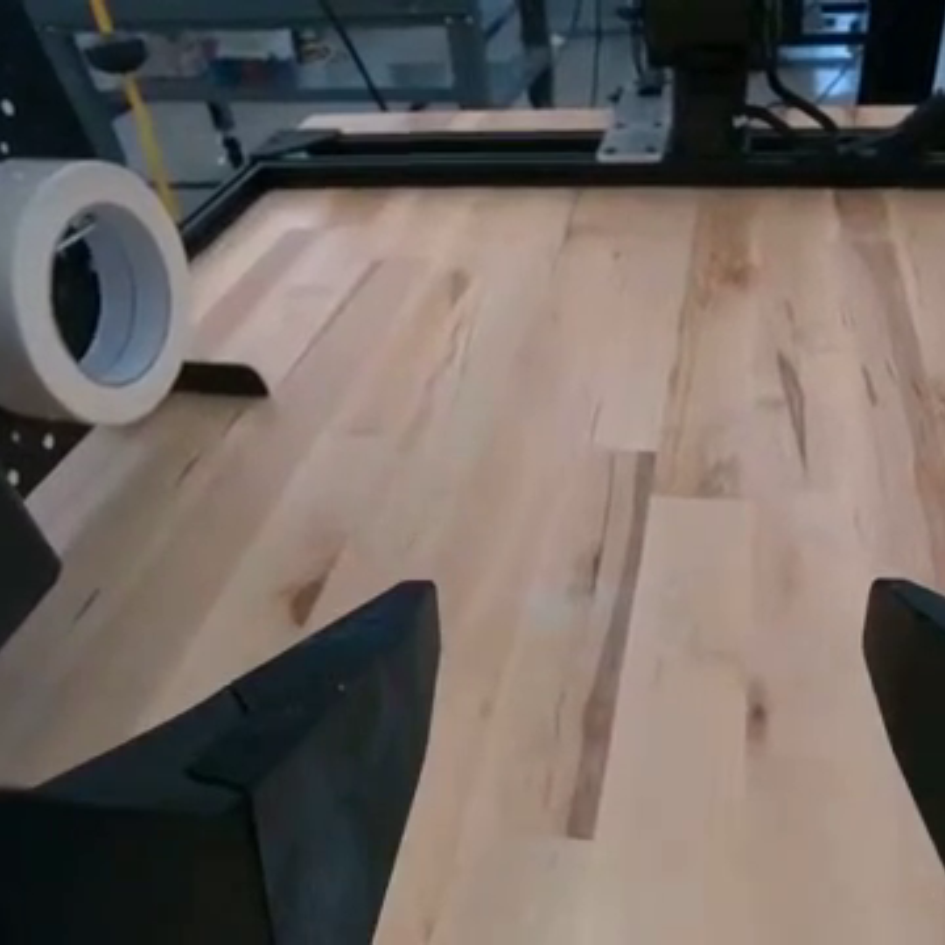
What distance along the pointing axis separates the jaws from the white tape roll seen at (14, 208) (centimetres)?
24.7
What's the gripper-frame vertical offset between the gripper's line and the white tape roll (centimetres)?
up by 4.3
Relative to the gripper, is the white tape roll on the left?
Yes
